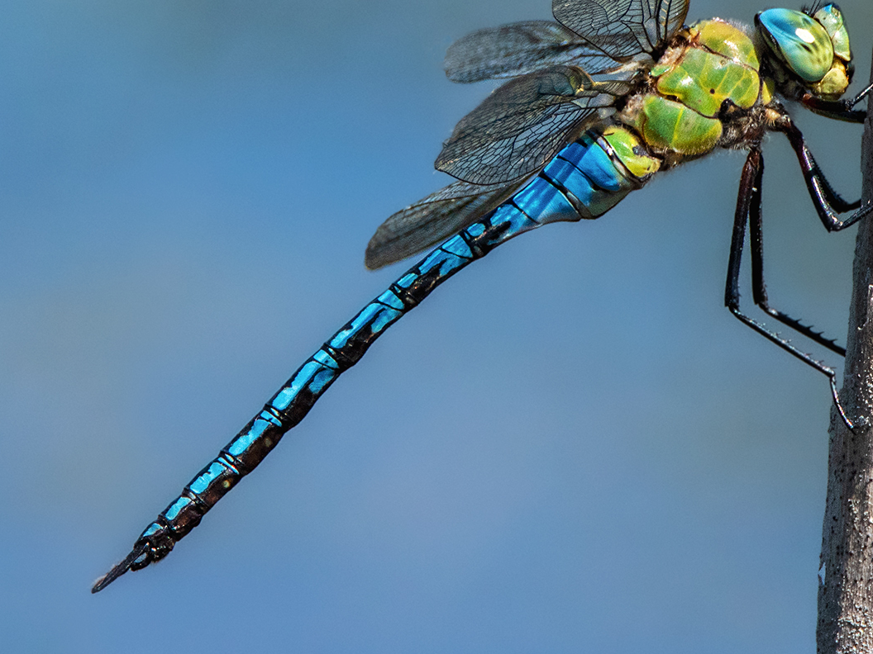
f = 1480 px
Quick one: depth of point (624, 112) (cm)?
About 11.7 centimeters
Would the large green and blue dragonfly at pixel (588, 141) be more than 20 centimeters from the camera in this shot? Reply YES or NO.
NO
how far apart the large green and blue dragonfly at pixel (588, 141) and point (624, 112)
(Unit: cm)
About 0.4 centimeters
